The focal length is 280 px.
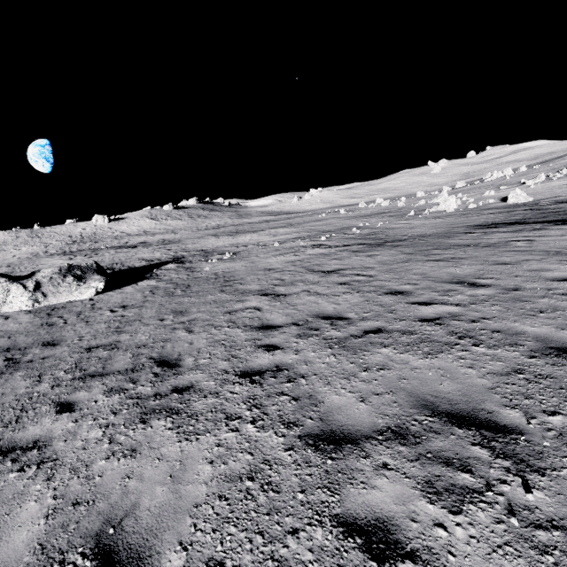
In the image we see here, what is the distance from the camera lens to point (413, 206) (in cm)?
3866

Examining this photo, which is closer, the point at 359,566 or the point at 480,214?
the point at 359,566

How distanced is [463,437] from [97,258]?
3950cm

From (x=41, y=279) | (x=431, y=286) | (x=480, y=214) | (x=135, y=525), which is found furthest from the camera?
(x=480, y=214)

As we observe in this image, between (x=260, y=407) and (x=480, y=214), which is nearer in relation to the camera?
(x=260, y=407)

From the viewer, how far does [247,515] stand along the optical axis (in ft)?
9.55

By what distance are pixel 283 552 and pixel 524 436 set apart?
2.92 metres

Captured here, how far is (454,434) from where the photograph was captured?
3410 mm

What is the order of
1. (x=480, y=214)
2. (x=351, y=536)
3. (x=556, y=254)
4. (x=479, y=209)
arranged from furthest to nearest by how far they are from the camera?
(x=479, y=209), (x=480, y=214), (x=556, y=254), (x=351, y=536)

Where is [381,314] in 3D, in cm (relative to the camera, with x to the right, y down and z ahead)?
(245, 77, 711)

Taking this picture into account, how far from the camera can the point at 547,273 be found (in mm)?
7953

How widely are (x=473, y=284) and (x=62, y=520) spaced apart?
31.5 feet

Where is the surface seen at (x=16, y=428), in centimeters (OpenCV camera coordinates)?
(-479, 260, 509)

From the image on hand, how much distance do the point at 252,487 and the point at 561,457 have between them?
129 inches

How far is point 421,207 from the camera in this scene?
35.6 metres

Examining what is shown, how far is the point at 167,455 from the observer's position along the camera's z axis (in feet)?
12.6

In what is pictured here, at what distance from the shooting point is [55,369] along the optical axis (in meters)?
7.29

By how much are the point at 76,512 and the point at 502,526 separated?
4.40 meters

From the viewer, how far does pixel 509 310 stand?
6191 mm

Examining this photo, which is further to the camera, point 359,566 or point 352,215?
point 352,215

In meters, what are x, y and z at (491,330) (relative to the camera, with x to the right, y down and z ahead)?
(4.03, 0.92, 5.50)

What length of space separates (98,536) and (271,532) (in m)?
1.85

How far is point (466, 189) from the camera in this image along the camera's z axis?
45.6m
